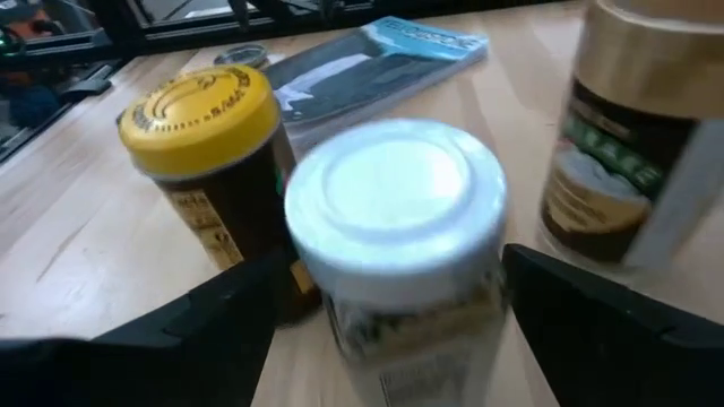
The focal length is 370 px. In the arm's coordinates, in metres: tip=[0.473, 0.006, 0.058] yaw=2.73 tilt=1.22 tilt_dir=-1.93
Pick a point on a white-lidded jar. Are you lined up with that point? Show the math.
White-lidded jar: at (395, 215)
Spot straight below the gripper: (397, 265)
Error right in the picture: about 0.001 m
Error up in the picture: about -0.016 m (measured in the arm's xy plane; from this camera angle, the point appears above the landing spot)
Picture right, in the arm's axes = (cos(yaw), sin(yaw)) = (cos(2.73), sin(2.73)) = (-0.916, 0.400)
Picture up, in the arm's axes = (-sin(yaw), cos(yaw)) = (-0.400, -0.916)
Move = error right * picture right + error up * picture up = 0.001 * (-0.916, 0.400) + (-0.016) * (-0.400, -0.916) = (0.005, 0.015) m
Goal = tip + move = (0.473, 0.006) + (0.005, 0.015) = (0.478, 0.021) m
Distance to move = sqrt(0.005^2 + 0.015^2) = 0.016 m
Lined up (within 0.02 m)? 0.016 < 0.02, so yes
